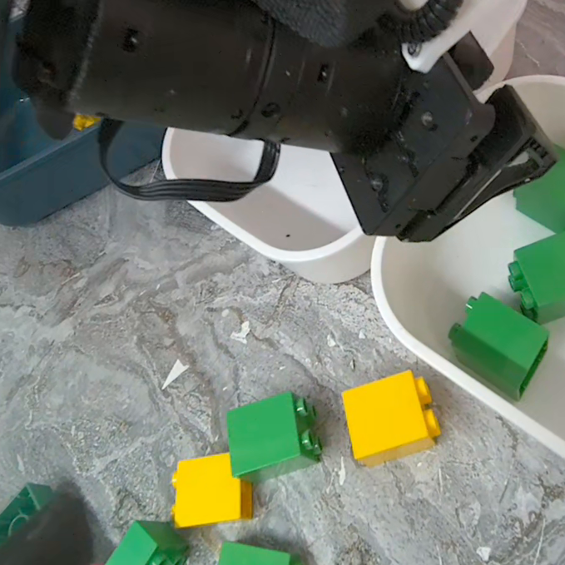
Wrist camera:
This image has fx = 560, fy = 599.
Query: To put the green brick at [274, 445] on the opposite side of the yellow cube at [390, 420] in the camera's view, should it be moved left or right?
(a) left (b) right
Result: b
Query: In photo terms, if a rope tied to the yellow cube at [390, 420] is pulled rightwards, does the yellow cube at [390, 420] move away from the centre or toward the centre?
(a) toward the centre (b) away from the centre
Result: b
